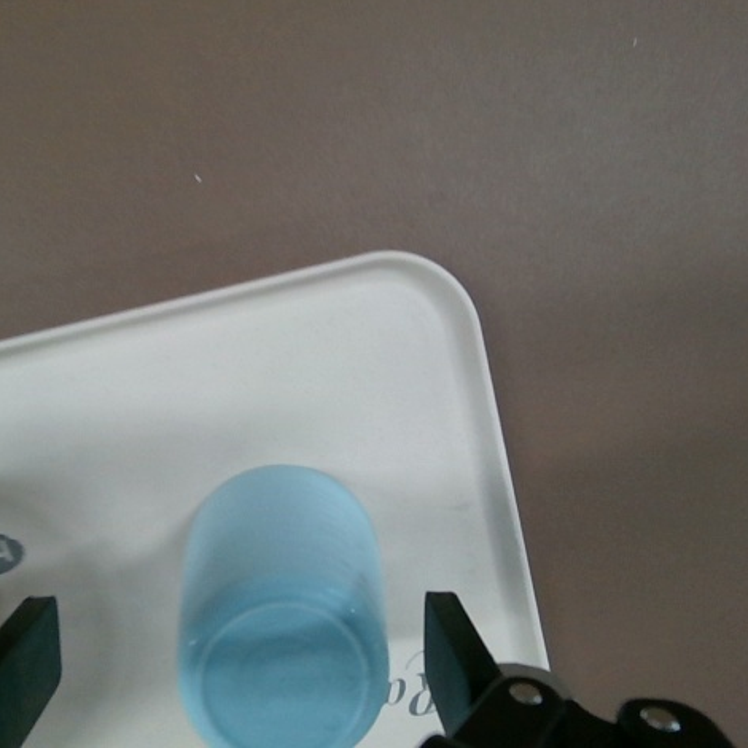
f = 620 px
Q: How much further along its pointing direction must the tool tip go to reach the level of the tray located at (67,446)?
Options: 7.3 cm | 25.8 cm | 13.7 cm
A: 7.3 cm
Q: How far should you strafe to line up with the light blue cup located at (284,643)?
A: Right 1.0 cm
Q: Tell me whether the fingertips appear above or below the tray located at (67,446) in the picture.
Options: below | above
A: below
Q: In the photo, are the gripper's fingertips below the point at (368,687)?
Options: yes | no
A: no
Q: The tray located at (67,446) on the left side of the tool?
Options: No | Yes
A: Yes
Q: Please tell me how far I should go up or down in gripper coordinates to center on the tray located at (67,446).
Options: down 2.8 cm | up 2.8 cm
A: up 2.8 cm
